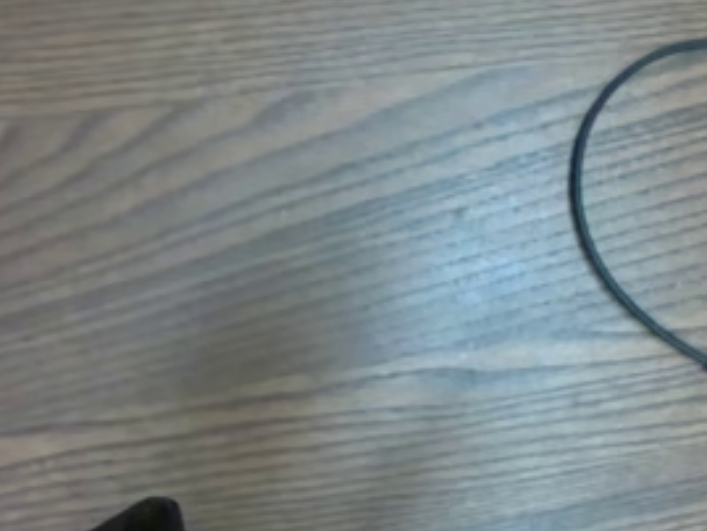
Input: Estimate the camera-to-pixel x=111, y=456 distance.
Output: Approximately 0.365 metres.
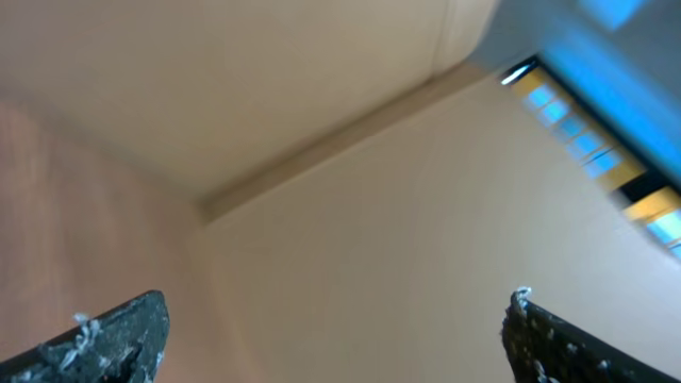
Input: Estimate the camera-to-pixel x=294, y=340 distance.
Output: Approximately 0.654 metres.
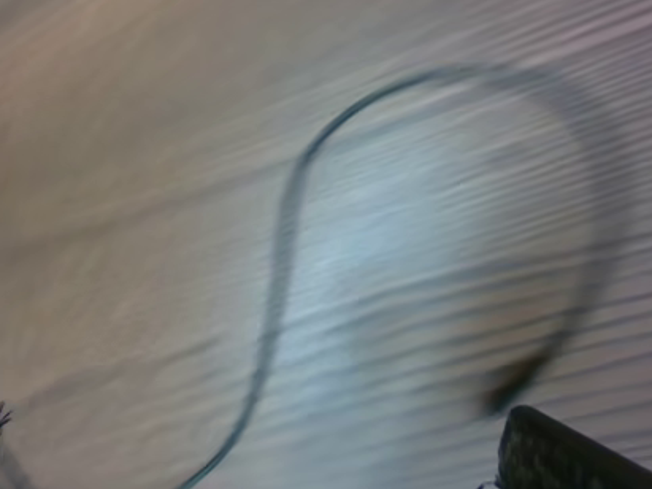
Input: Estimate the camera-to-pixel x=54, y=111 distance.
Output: Approximately 0.321 metres.
